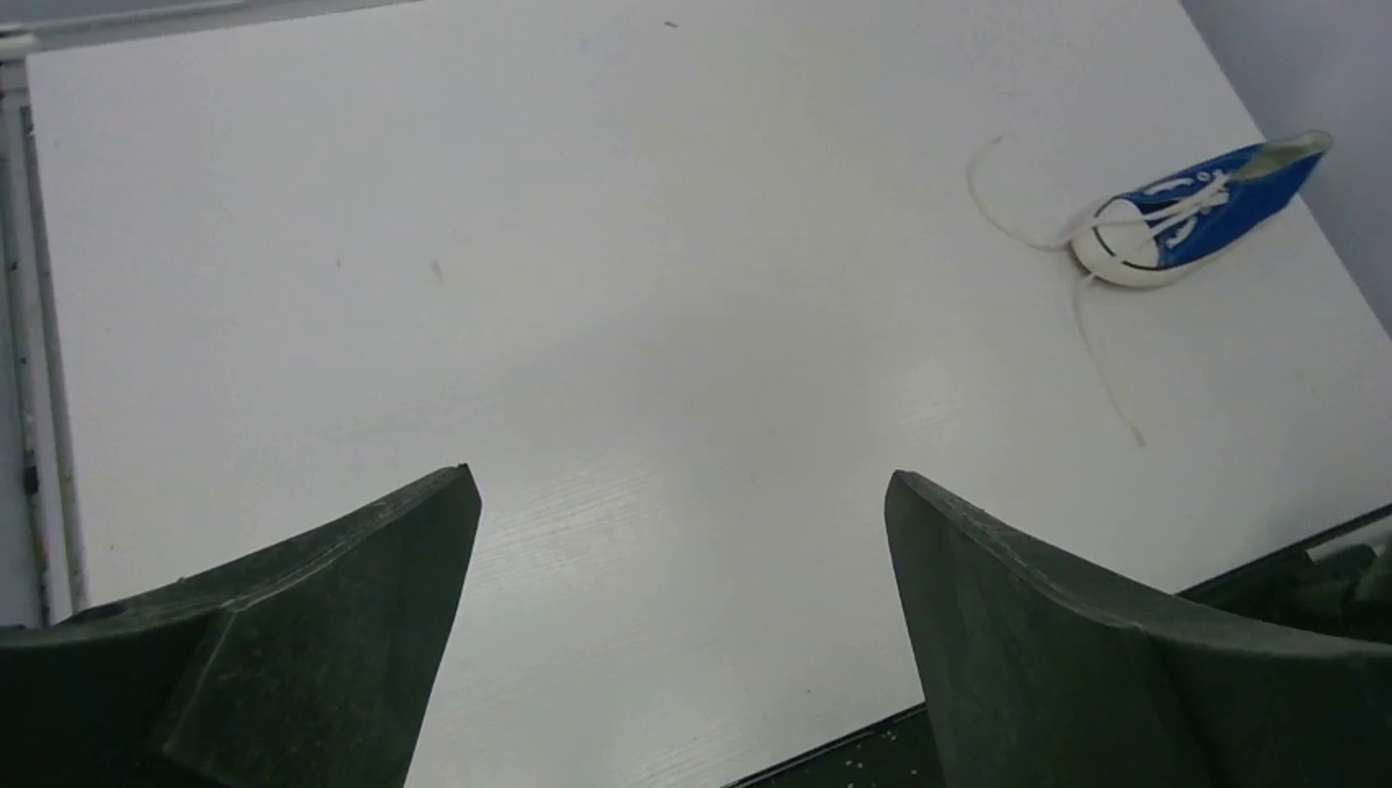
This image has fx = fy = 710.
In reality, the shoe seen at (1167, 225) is 78 millimetres wide.
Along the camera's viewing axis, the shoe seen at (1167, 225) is 610 millimetres out.
